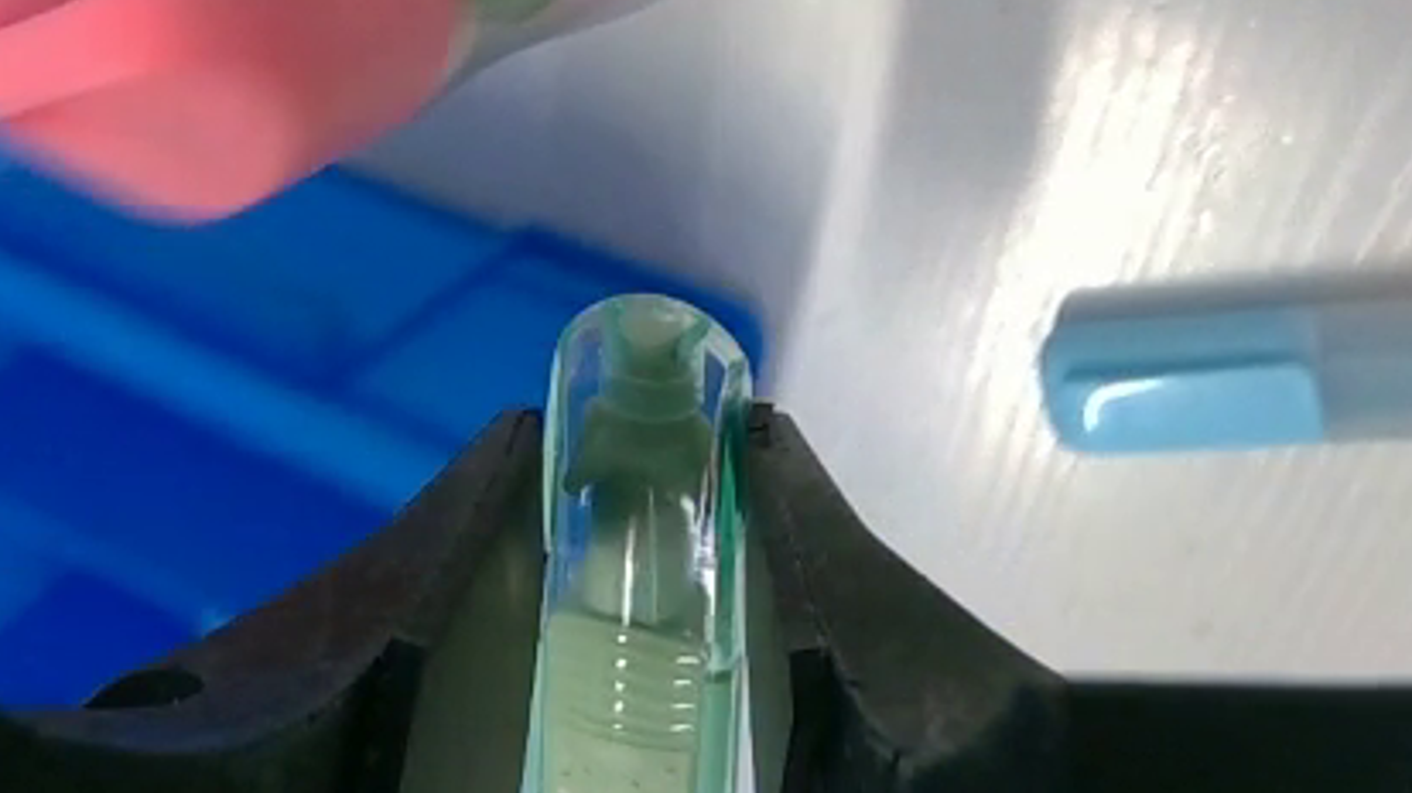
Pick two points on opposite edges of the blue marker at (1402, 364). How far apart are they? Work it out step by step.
Physical size ≈ 2.5 cm
Edge pixels: (1398, 277), (1406, 437)
Size in pixels = √((1406 − 1398)² + (437 − 277)²) = 160 px
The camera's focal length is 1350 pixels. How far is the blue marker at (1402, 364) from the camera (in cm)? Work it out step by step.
Distance from the camera = focal length × physical size / size in pixels = 1350 × 2.5 / 160 = 21.1 cm
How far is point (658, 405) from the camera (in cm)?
14.0
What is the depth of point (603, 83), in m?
0.26
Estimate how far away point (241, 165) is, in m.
0.14
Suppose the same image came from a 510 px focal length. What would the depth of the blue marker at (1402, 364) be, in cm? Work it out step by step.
Distance from the camera = focal length × physical size / size in pixels = 510 × 2.5 / 160 = 8.0 cm
